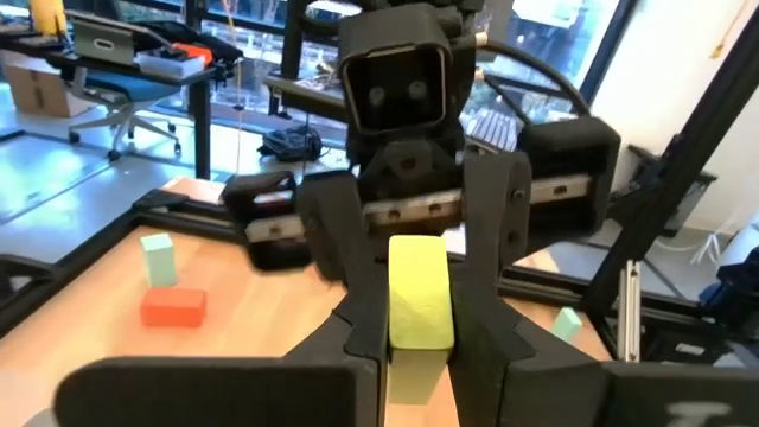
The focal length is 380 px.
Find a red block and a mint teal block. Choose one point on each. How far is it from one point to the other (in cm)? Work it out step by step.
Red block: at (172, 307), depth ~ 42.2 cm
Mint teal block: at (157, 243), depth ~ 45.6 cm
Difference across the image ~ 7.8 cm
Depth difference = 45.6 - 42.2 = 3.4 cm
Distance = sqrt(difference across the image**2 + depth difference**2) = sqrt(7.8**2 + 3.4**2) = 8.5 cm
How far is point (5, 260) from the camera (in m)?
0.41
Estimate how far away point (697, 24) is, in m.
2.59
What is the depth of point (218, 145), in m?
2.76
